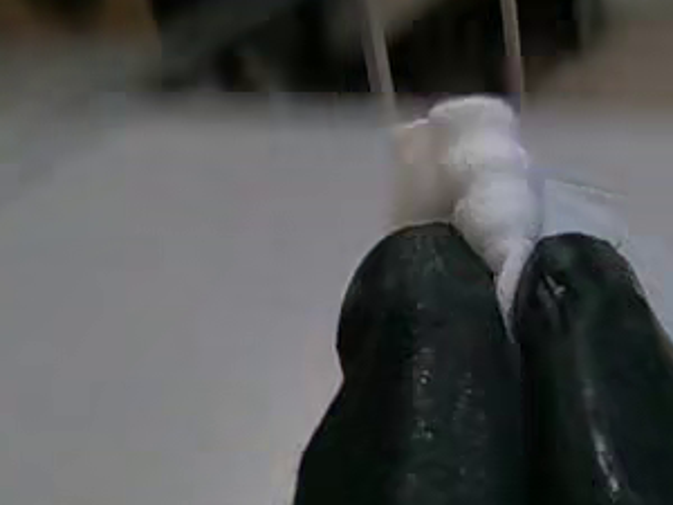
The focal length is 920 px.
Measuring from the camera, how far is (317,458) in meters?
0.07

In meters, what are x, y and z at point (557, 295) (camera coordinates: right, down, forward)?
(0.019, 0.004, 0.076)

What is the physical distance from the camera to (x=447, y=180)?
0.10 meters

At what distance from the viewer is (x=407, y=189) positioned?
10.3 cm

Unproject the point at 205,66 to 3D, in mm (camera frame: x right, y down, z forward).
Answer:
(-124, -176, 864)

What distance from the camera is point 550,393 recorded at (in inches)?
2.62

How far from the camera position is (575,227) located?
9.5cm

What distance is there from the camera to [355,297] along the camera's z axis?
0.09 metres

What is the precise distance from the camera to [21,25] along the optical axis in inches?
36.40

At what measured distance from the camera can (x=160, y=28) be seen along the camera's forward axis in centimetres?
85.4

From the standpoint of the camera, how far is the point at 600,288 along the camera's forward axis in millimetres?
75
